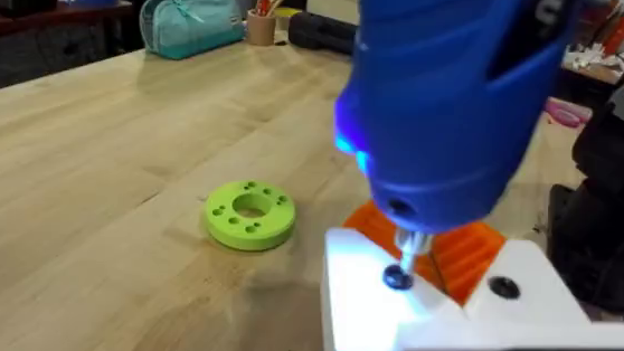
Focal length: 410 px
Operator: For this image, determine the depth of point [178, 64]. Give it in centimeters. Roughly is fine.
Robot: 71 centimeters
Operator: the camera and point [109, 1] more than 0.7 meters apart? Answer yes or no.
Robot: Yes
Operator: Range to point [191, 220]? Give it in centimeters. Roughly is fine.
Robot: 41 centimeters
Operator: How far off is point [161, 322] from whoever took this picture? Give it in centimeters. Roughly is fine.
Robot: 31 centimeters
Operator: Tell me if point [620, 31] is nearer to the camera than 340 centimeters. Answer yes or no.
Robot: Yes
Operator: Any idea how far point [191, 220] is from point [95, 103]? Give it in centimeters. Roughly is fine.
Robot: 28 centimeters
